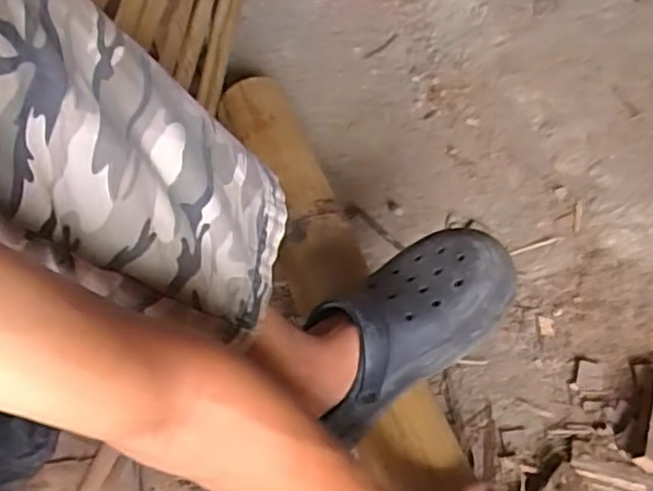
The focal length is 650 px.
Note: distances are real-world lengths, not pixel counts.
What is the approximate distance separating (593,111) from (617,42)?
0.507 ft

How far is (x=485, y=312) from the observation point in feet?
1.870

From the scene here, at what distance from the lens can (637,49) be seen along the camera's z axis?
998mm

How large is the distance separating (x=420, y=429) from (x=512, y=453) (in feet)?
0.580

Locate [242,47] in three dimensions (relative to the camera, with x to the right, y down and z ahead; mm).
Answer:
(-132, -311, 1049)

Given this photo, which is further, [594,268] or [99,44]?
[594,268]

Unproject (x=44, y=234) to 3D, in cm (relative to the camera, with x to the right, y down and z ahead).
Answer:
(-15.3, -0.5, 36.0)

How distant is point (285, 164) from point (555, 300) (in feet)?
1.254

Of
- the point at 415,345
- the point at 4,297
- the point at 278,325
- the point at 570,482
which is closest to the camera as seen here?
the point at 4,297

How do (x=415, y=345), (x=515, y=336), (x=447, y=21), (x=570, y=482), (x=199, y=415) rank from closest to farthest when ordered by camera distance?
1. (x=199, y=415)
2. (x=415, y=345)
3. (x=570, y=482)
4. (x=515, y=336)
5. (x=447, y=21)

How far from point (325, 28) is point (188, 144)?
2.304 ft

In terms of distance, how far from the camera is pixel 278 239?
1.688ft

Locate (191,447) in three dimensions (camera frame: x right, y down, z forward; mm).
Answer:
(-73, 110, 352)

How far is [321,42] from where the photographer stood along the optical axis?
1040 mm

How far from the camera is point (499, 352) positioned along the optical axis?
0.793 m

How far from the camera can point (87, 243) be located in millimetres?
383

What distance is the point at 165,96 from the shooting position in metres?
0.398

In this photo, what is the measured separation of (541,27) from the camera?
3.355ft

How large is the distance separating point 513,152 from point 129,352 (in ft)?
2.448

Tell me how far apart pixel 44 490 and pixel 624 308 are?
0.710 meters

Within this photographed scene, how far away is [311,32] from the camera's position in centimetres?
104.6

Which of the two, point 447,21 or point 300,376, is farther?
point 447,21
